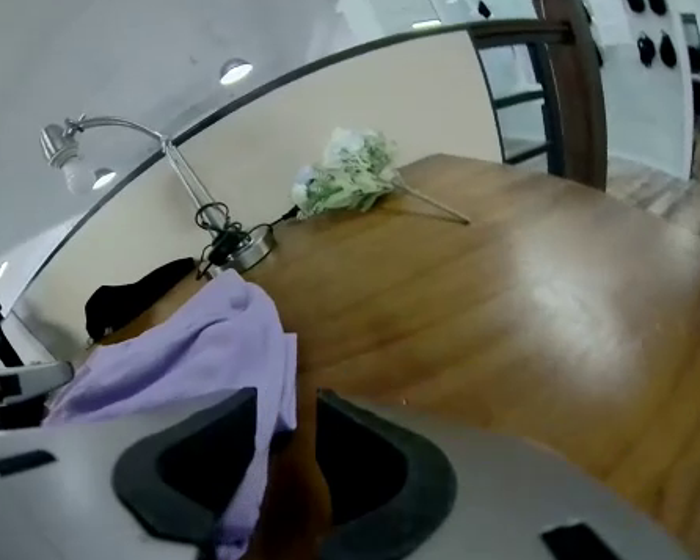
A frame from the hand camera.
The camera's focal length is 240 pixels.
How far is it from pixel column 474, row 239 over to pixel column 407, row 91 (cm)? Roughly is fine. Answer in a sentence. The Euclidean distance from pixel column 474, row 239 to pixel column 407, row 91 measures 40 centimetres.
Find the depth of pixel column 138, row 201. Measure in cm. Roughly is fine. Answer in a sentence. The camera sees pixel column 138, row 201 at a depth of 38 centimetres.
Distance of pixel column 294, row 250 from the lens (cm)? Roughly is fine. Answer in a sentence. The camera sees pixel column 294, row 250 at a depth of 35 centimetres.
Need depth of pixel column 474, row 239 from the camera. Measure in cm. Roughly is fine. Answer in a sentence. Along the camera's viewing axis, pixel column 474, row 239 is 22 centimetres out.
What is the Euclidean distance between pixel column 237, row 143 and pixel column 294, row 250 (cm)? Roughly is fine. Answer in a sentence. The direct distance between pixel column 237, row 143 and pixel column 294, row 250 works out to 27 centimetres.
